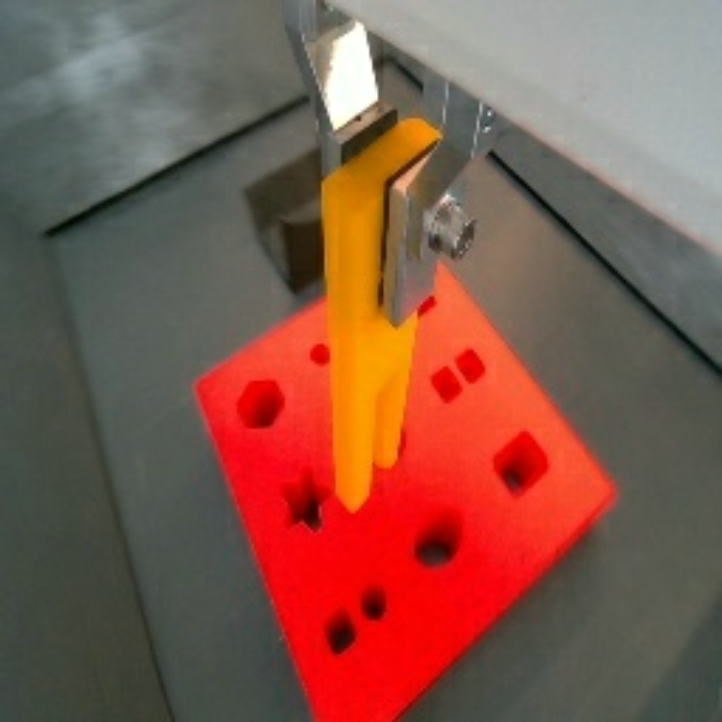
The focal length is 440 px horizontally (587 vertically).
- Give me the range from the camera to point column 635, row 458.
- 14.5 in
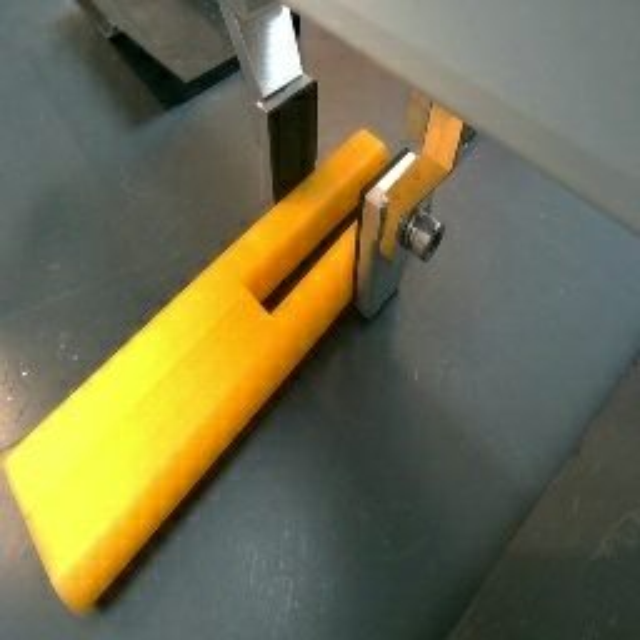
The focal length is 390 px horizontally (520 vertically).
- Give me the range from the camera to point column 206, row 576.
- 4.2 in
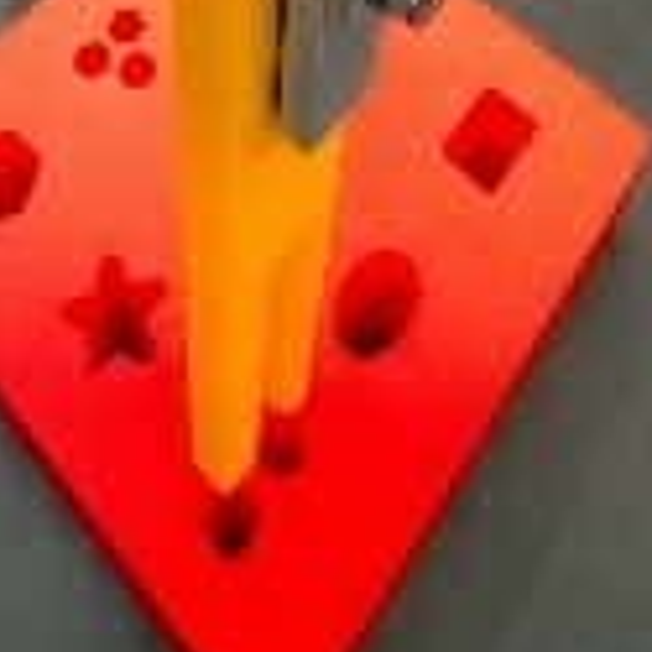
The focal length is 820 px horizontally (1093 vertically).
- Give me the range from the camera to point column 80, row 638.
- 11.8 in
